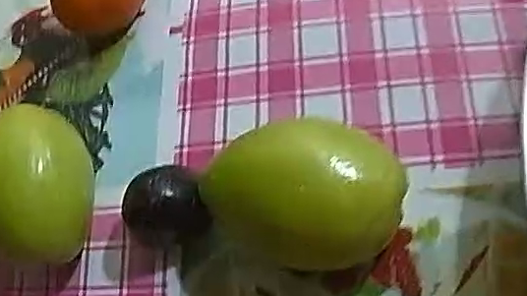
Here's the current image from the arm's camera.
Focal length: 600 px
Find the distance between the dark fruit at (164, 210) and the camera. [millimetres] 161 mm
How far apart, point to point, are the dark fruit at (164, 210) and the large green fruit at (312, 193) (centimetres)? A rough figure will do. 4 cm
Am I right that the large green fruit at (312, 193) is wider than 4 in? nope
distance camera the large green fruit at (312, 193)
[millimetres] 141 mm
